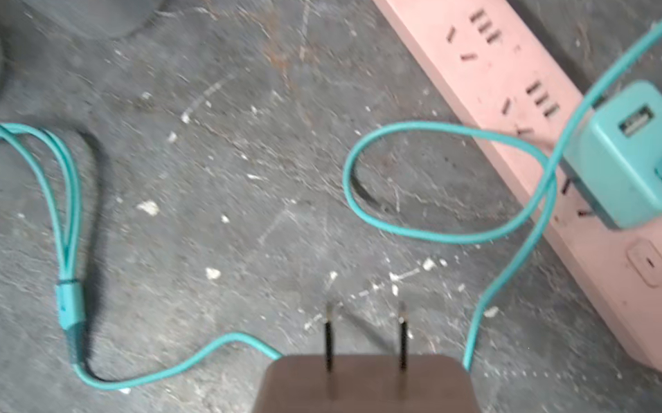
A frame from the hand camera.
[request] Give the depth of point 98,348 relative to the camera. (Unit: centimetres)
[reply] 26.0 centimetres
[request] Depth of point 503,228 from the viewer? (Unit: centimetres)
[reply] 21.1 centimetres
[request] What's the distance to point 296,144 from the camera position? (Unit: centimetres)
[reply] 25.5 centimetres
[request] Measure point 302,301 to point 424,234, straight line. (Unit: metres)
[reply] 0.070 metres
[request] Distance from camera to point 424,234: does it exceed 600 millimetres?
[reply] nope
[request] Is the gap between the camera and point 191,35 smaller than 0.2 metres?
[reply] nope
